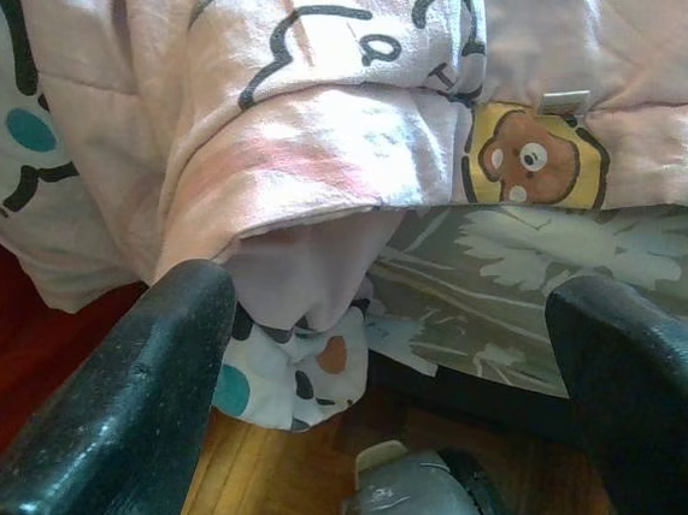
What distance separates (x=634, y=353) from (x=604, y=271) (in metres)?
0.198

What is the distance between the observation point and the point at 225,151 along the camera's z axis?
0.485 ft

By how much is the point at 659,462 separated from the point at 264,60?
5.72 inches

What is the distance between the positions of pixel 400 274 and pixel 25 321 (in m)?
0.349

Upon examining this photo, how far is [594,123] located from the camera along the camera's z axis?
0.215m

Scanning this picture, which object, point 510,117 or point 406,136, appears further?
point 510,117

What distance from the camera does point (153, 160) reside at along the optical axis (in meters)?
0.255

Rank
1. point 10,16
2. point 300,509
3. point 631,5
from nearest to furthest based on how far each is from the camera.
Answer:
point 631,5, point 10,16, point 300,509

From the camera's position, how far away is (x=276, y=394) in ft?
0.747

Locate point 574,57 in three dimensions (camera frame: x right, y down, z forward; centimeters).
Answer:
(10.0, -8.8, 20.8)

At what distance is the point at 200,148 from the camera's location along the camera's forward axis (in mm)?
156

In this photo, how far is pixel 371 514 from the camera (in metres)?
0.215

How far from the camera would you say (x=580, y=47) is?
0.677 feet

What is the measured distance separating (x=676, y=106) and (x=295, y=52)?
163mm

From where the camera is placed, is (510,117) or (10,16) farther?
(10,16)

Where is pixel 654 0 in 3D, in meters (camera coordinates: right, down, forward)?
(0.129, -0.107, 0.197)

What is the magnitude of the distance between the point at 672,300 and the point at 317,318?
186 mm

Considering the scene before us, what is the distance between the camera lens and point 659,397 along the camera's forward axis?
64 mm

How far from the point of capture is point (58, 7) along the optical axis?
236mm

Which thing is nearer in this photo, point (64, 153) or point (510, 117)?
point (510, 117)

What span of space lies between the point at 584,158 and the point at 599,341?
164mm

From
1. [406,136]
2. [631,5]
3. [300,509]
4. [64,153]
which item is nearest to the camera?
[406,136]

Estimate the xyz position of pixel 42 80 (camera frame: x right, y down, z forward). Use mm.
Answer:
(-156, -92, 253)
